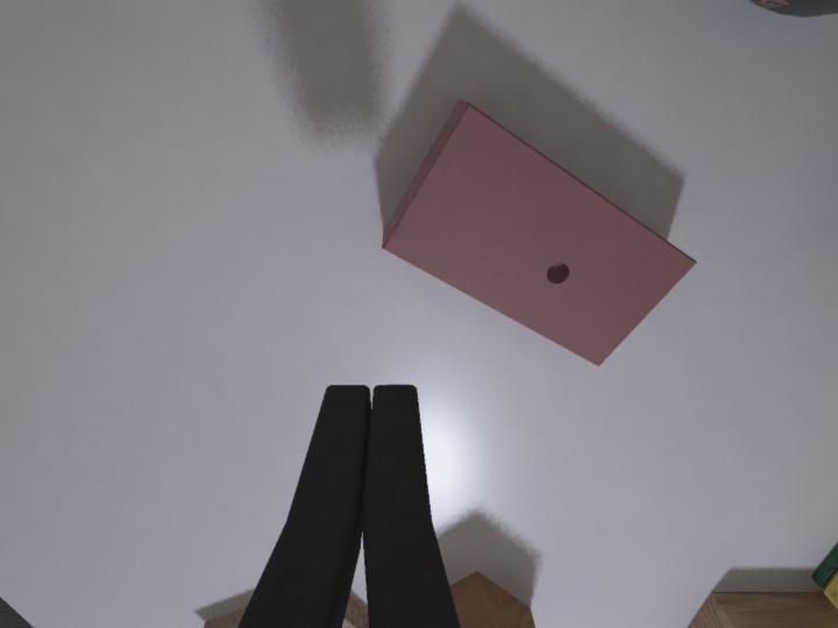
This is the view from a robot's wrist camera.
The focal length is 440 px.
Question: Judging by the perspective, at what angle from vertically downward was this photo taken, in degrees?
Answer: 28 degrees

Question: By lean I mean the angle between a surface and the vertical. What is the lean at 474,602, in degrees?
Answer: 0 degrees

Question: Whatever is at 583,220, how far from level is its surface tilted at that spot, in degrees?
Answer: 0 degrees

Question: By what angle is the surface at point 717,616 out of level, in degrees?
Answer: 90 degrees

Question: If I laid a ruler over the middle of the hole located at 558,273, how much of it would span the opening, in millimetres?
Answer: 6 mm

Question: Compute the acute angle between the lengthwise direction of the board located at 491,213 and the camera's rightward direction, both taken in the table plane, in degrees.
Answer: 31 degrees

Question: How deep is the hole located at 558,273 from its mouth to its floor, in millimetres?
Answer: 3 mm

